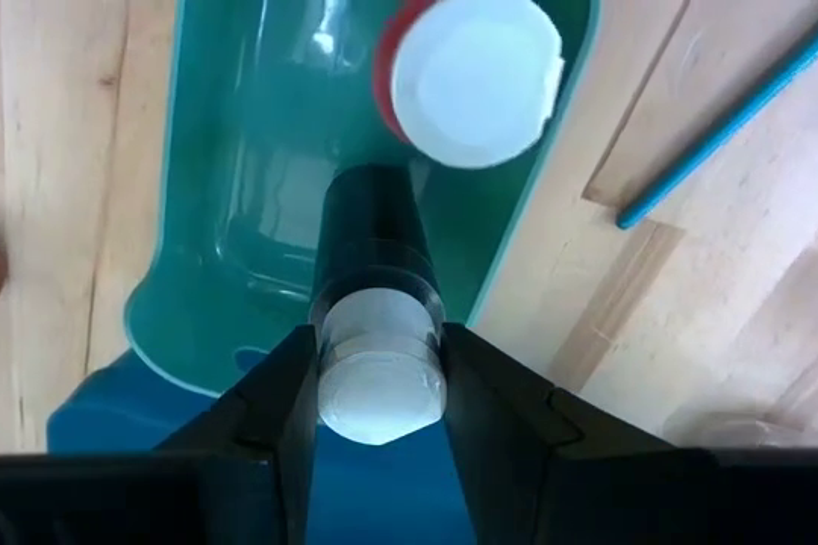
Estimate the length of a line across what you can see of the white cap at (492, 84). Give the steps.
Actual size ~ 2.6 cm
Edges: (391, 84), (558, 84)
Apparent size = 558 - 391 = 167 px
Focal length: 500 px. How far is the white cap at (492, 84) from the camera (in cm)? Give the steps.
Distance from the camera = focal length * actual size / apparent size = 500 * 2.6 / 167 = 7.8 cm
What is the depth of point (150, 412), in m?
0.165
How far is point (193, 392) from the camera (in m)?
0.171
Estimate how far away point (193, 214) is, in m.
0.181
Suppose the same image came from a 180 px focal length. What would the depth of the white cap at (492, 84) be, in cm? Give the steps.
Distance from the camera = focal length * actual size / apparent size = 180 * 2.6 / 167 = 2.8 cm
